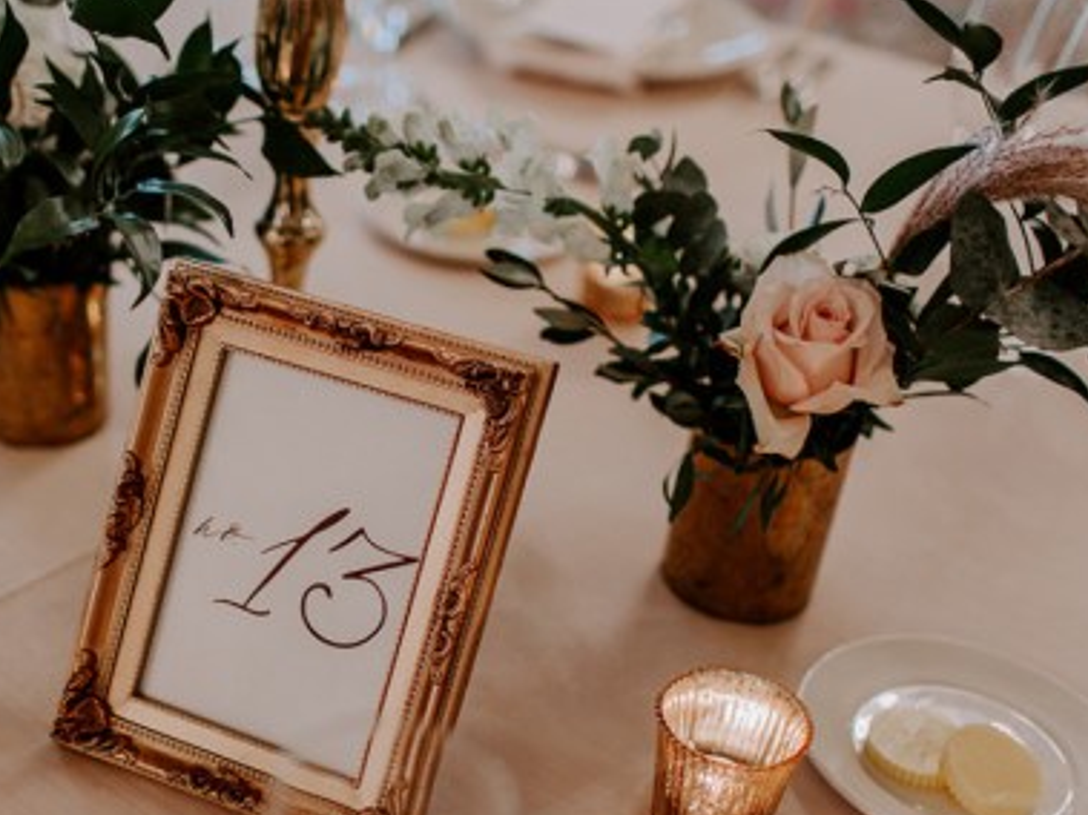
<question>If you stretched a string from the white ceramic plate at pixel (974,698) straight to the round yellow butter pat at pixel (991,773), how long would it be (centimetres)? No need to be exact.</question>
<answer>The distance is about 7cm.</answer>
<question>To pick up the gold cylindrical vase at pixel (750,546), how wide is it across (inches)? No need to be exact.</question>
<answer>About 3in, judging by the image.</answer>
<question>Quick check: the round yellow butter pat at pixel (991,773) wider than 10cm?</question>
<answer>No.</answer>
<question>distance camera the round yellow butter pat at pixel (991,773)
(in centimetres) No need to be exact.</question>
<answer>The round yellow butter pat at pixel (991,773) sits about 94cm away.</answer>
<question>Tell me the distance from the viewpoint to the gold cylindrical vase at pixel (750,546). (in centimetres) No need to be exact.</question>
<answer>That's 103cm.</answer>
